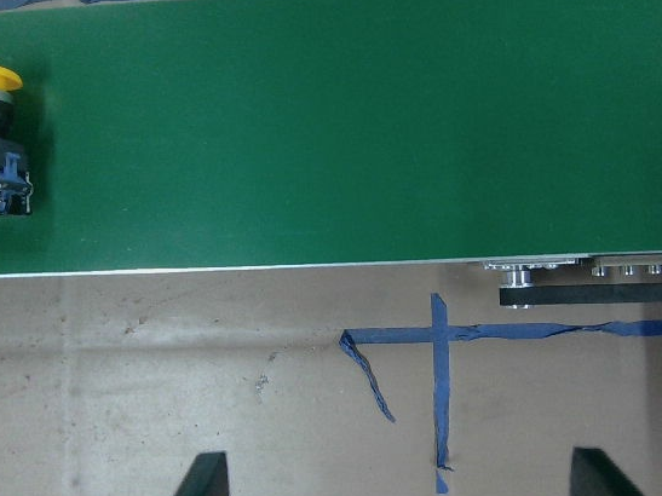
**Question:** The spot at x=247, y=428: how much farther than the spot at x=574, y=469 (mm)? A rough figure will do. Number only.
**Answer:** 233

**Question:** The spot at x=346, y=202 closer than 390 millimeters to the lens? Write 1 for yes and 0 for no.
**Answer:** 1

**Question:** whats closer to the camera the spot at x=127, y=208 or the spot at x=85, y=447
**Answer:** spot at x=127, y=208

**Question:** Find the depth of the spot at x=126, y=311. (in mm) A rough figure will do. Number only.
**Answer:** 385

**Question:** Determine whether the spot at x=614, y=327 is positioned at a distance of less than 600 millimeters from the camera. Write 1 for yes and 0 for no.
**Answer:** 1

